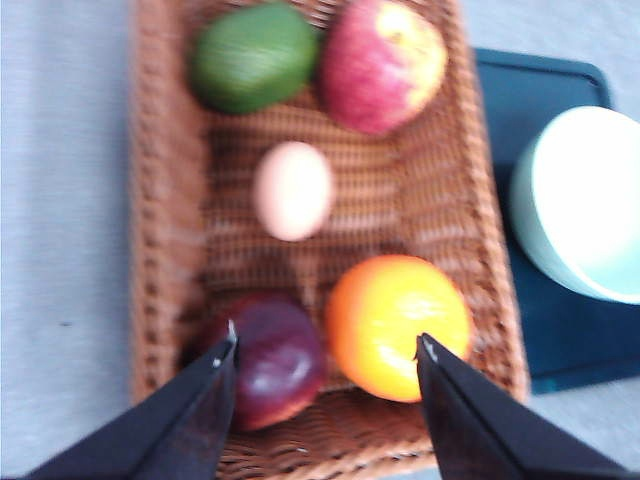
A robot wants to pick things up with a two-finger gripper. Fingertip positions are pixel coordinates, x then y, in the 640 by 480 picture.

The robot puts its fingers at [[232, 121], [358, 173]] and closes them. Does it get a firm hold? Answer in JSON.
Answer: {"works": false, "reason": "slips"}

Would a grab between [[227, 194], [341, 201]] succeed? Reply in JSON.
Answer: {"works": true}

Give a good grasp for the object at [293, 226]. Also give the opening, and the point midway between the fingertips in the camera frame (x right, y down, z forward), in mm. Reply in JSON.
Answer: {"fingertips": [[232, 195], [337, 199]], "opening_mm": 66, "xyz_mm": [-28, -25, 277]}

